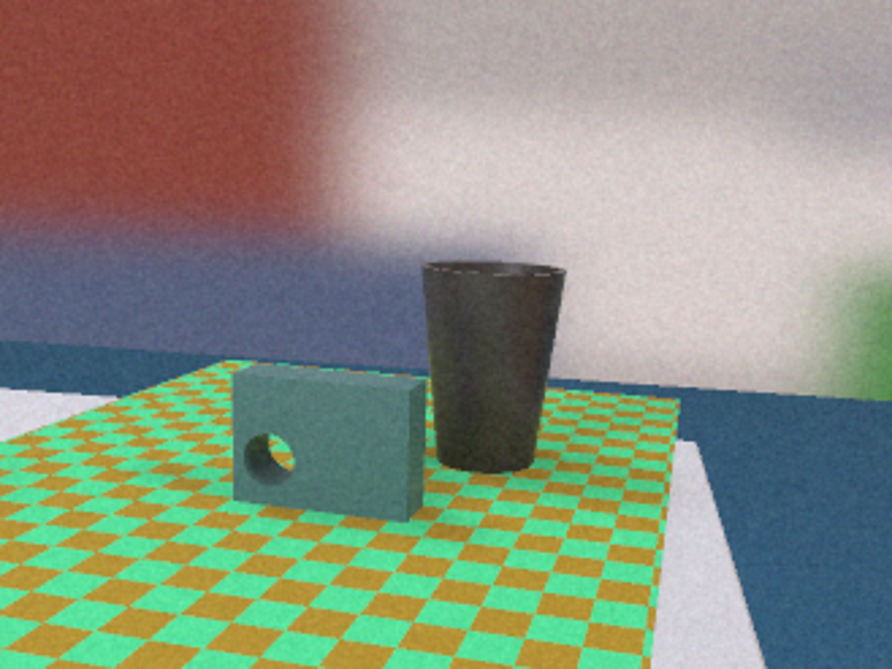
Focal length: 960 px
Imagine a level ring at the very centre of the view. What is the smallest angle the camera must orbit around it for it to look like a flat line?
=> 9°
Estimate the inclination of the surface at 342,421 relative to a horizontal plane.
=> 90°
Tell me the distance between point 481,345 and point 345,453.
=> 9.8 cm
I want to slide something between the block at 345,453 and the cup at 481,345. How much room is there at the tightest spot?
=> 5.2 cm
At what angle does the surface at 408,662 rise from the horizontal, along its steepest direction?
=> 0°
